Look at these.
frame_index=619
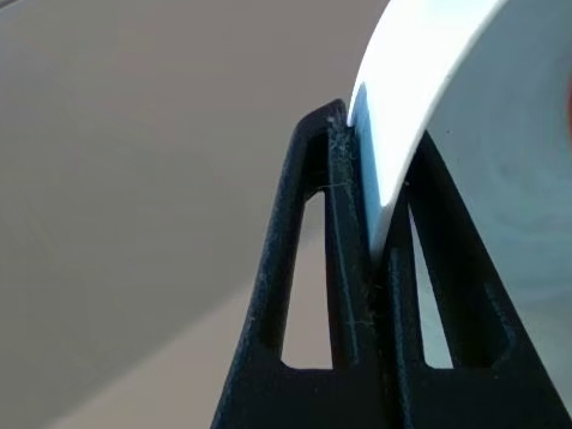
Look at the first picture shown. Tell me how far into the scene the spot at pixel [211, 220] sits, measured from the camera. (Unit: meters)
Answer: The depth is 0.357 metres.
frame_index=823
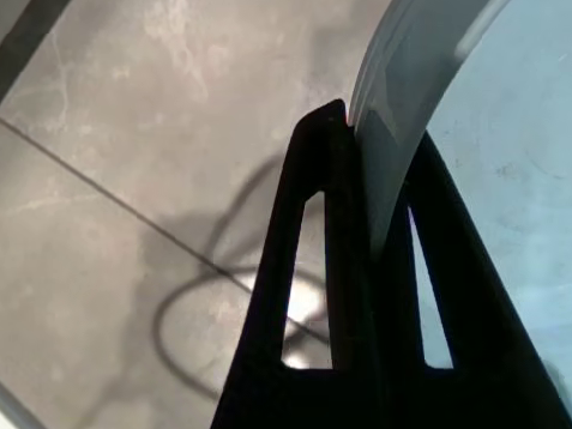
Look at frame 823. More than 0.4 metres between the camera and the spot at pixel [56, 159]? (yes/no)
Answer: yes
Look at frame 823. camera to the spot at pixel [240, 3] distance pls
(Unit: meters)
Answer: The camera is 0.640 metres from the spot at pixel [240, 3].
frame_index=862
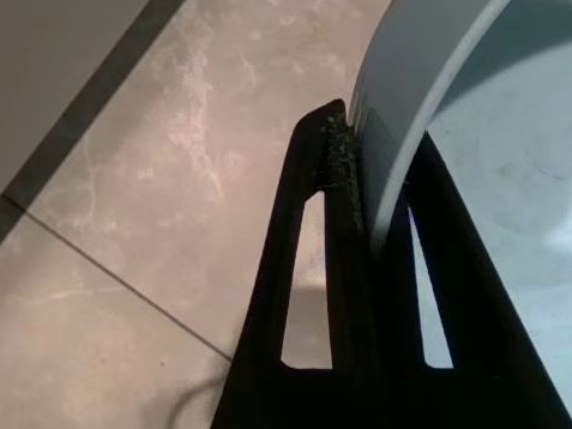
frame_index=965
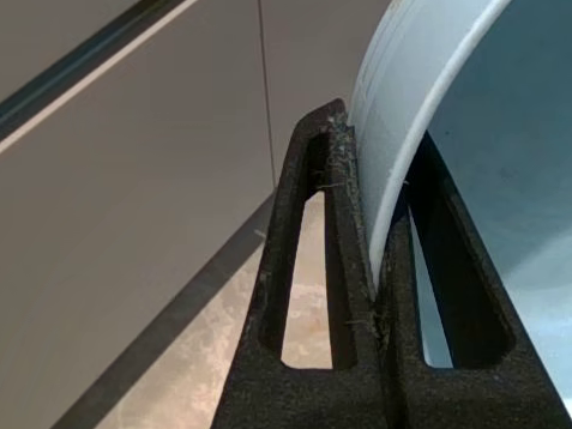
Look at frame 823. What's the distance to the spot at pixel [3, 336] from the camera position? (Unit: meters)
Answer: 0.651 metres, roughly.
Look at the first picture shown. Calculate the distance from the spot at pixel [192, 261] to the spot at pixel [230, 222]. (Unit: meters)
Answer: My estimate is 0.025 metres.
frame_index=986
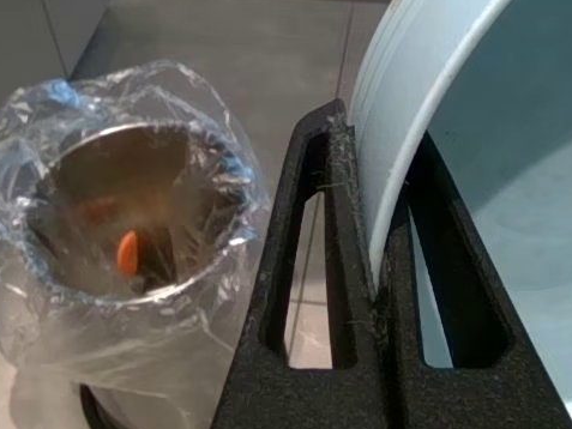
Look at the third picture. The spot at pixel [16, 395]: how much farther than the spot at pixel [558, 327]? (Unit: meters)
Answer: Looks like 0.479 metres.
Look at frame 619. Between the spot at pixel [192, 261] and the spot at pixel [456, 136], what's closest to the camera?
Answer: It looks like the spot at pixel [456, 136] is nearer.
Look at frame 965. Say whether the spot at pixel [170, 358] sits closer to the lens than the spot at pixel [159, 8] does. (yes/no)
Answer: no
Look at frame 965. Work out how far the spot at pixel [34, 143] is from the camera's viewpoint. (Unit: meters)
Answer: It's roughly 0.540 metres from the lens.
